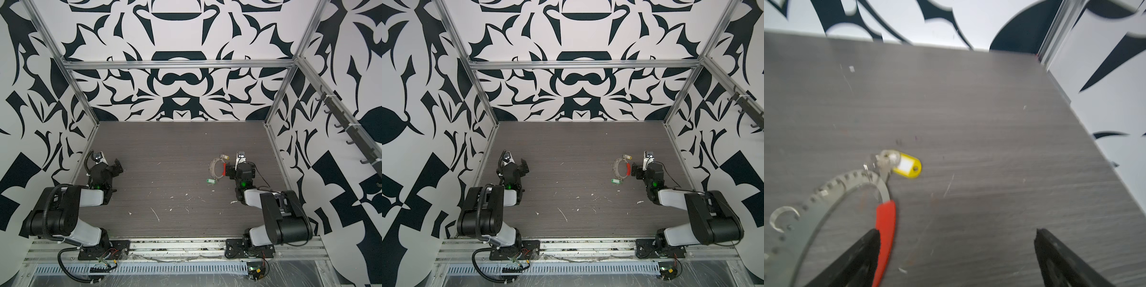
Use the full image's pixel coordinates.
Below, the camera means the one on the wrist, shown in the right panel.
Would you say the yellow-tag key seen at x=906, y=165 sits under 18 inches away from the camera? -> yes
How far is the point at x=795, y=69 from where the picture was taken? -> ~10.8 inches
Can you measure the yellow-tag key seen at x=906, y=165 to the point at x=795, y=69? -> ~10.4 inches
